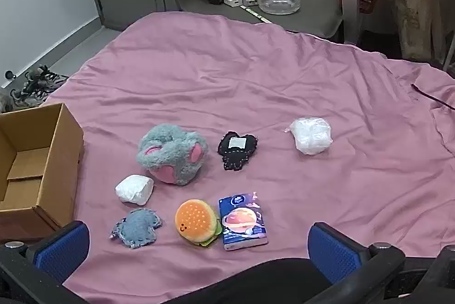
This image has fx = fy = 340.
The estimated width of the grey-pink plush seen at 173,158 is 9.5 centimeters.
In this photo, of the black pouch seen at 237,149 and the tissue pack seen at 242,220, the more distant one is the black pouch.
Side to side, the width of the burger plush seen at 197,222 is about 6.0 centimeters.
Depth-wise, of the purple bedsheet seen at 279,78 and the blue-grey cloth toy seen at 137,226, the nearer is the blue-grey cloth toy.
